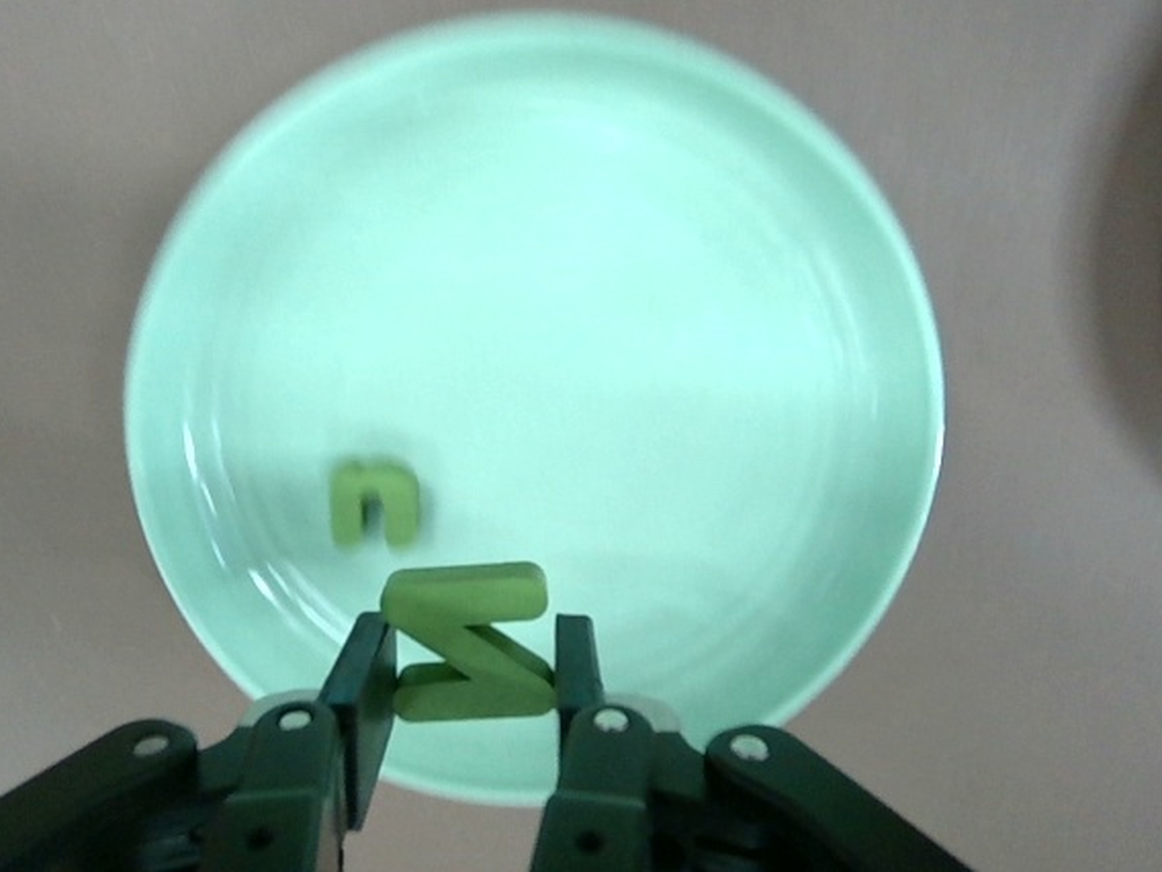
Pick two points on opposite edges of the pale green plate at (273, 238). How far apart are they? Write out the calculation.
Actual size ≈ 19.2 cm
Edge pixels: (135, 325), (942, 414)
Size in pixels = √((942 - 135)² + (414 - 325)²) = 812 px
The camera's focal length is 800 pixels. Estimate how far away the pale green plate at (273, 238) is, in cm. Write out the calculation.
Depth = focal length · actual size / size in pixels = 800 · 19.2 / 812 = 18.9 cm
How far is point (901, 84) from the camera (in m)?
0.20
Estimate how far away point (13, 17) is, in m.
0.19
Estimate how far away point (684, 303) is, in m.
0.21
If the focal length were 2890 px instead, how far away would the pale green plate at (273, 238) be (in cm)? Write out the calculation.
Depth = focal length · actual size / size in pixels = 2890 · 19.2 / 812 = 68.3 cm
